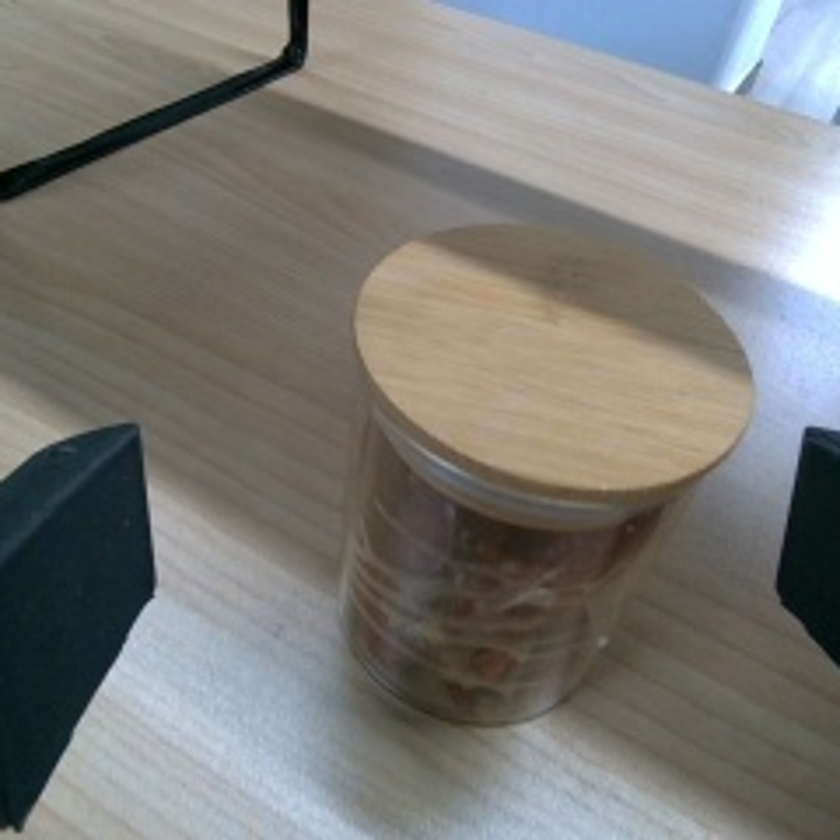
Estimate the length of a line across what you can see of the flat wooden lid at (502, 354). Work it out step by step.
True span: about 6.5 cm
Opposite edges: (356, 327), (748, 400)
Apparent span = sqrt((748 - 356)^2 + (400 - 327)^2) = 399 px
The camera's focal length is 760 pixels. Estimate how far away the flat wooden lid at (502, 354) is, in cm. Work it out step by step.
Depth = focal length * true span / apparent span = 760 * 6.5 / 399 = 12.4 cm
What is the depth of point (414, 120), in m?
0.381
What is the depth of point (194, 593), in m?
0.182
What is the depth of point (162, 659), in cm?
17.0
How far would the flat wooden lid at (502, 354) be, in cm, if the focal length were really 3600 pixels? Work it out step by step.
Depth = focal length * true span / apparent span = 3600 * 6.5 / 399 = 58.6 cm
